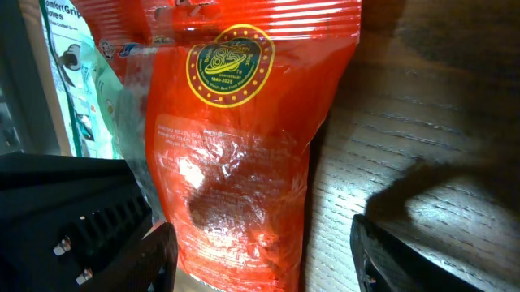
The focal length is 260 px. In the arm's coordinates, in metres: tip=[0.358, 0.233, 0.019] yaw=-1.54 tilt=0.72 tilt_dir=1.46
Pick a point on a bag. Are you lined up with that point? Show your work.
Bag: pixel (253, 56)
Going straight down, the gripper lands at: (265, 235)
Gap right in the picture: about -0.009 m
Gap up in the picture: about 0.063 m
Picture right, in the arm's axes = (cos(yaw), sin(yaw)) = (cos(-1.54), sin(-1.54)) = (0.031, -1.000)
Picture up, in the arm's axes = (-sin(yaw), cos(yaw)) = (1.000, 0.031)
Move = gap right * picture right + gap up * picture up = -0.009 * (0.031, -1.000) + 0.063 * (1.000, 0.031) = (0.063, 0.011) m
Target = tip + move = (0.358, 0.233) + (0.063, 0.011) = (0.421, 0.244) m
Distance to move = sqrt(0.063^2 + 0.011^2) = 0.064 m
Lined up (within 0.02 m)? 0.064 >= 0.02, so no
